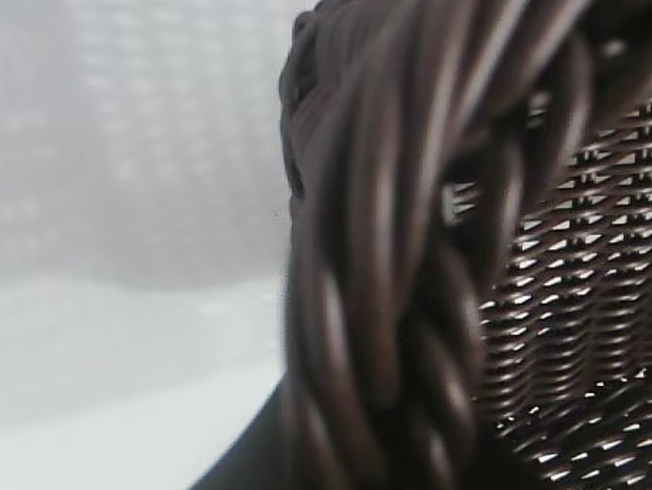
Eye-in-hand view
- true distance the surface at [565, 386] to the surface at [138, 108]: 15.9 cm.
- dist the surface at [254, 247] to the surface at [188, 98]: 5.6 cm.
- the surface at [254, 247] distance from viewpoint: 25.8 cm.
